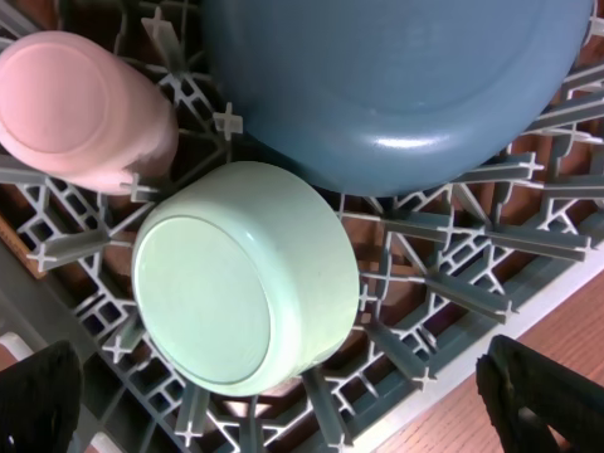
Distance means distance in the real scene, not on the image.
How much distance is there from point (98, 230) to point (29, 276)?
0.051 m

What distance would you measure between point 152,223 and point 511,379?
0.152m

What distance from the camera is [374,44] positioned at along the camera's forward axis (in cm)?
18.5

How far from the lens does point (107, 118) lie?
0.160 m

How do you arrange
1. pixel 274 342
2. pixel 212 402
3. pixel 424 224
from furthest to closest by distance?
pixel 212 402, pixel 424 224, pixel 274 342

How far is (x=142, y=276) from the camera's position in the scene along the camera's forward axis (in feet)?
0.631

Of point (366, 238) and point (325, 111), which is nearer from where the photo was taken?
point (325, 111)

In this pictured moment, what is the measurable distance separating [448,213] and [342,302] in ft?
0.440

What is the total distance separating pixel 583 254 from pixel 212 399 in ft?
0.791

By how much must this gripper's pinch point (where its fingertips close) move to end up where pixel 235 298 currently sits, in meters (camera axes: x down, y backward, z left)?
(-0.004, -0.079, 0.022)

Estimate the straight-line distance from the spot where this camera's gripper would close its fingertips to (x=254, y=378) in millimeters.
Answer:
95

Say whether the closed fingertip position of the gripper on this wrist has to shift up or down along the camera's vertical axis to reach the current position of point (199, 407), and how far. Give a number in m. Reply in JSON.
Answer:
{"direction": "down", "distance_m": 0.057}

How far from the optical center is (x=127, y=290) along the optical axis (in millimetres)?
264

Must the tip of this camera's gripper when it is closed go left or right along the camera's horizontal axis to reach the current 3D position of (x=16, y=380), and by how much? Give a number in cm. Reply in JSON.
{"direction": "left", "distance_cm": 4.5}

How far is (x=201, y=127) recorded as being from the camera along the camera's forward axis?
25.4 cm

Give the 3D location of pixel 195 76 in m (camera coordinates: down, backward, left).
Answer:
(-0.094, -0.252, 0.067)

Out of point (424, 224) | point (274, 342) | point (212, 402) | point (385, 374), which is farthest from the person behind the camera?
point (385, 374)

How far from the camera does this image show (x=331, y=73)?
18.6cm

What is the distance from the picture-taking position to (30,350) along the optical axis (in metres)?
0.205

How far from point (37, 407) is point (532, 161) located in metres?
0.240

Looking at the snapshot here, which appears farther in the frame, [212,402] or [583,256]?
[212,402]

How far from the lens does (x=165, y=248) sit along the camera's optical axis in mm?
183

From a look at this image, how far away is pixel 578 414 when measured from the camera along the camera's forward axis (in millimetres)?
70

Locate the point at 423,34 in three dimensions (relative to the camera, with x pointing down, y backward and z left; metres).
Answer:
(-0.086, -0.186, -0.054)

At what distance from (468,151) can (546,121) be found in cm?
8.8

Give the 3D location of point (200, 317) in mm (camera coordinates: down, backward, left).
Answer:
(42, -184, 46)
